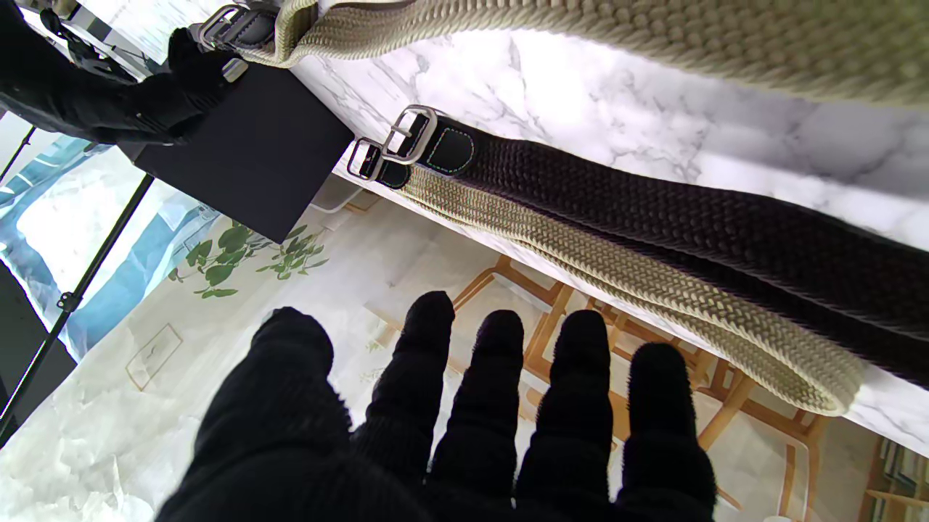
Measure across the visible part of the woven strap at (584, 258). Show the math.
Real span ≈ 37.6 cm
Edge pixels: (410, 170), (854, 395)
Apparent span = √((854 − 410)² + (395 − 170)²) = 498 px
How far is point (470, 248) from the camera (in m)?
0.750
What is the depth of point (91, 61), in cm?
119.7
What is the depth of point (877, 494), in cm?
51.0
